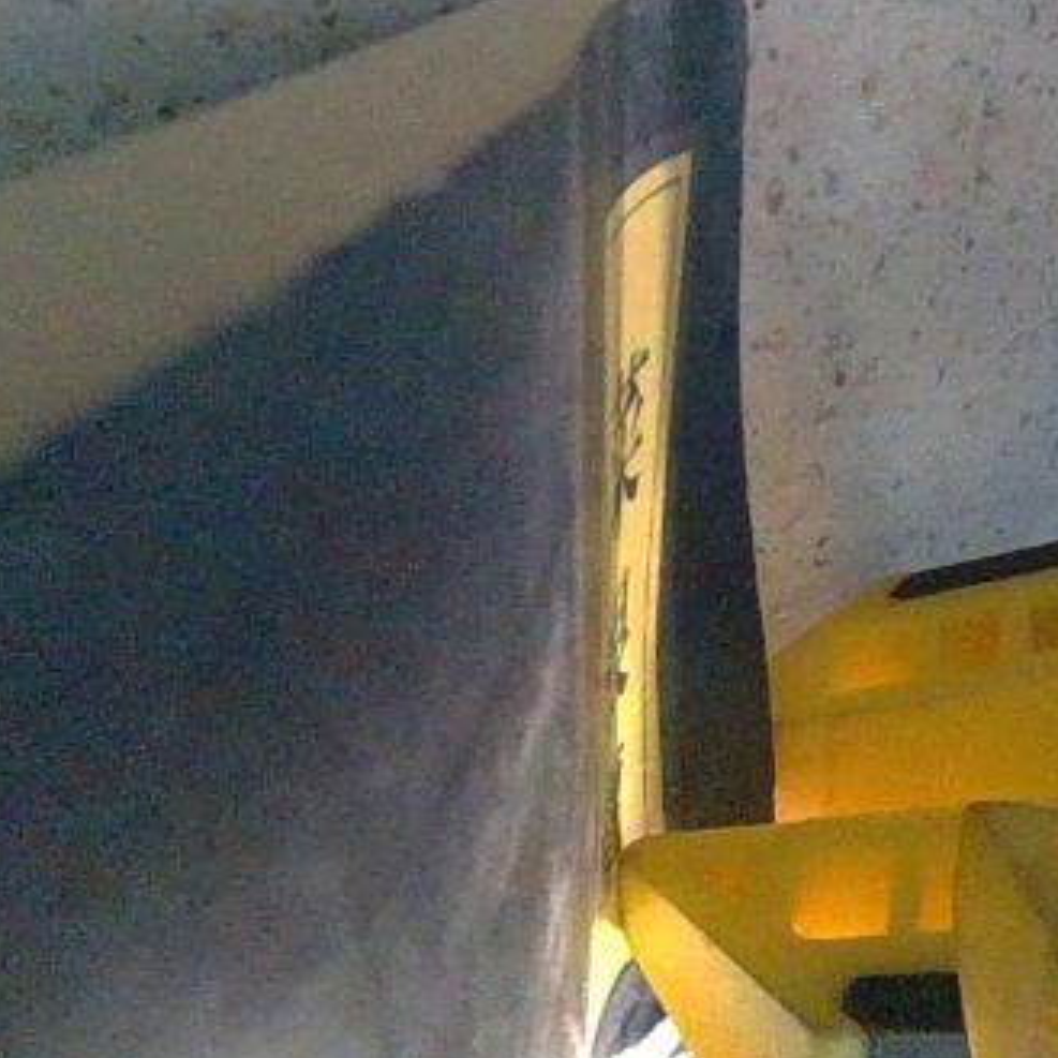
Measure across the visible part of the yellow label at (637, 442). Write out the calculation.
Real size ≈ 7.2 cm
Edge pixels: (619, 851), (649, 173)
Size in the image = √((649 − 619)² + (851 − 173)²) = 679 px
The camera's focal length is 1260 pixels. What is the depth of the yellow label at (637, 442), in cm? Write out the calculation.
Distance from the camera = focal length × real size ÷ size in the image = 1260 × 7.2 ÷ 679 = 13.4 cm
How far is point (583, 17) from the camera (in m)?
0.121
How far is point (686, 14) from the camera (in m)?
0.130
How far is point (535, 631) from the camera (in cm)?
12.2
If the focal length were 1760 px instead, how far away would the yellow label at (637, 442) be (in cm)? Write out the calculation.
Distance from the camera = focal length × real size ÷ size in the image = 1760 × 7.2 ÷ 679 = 18.7 cm
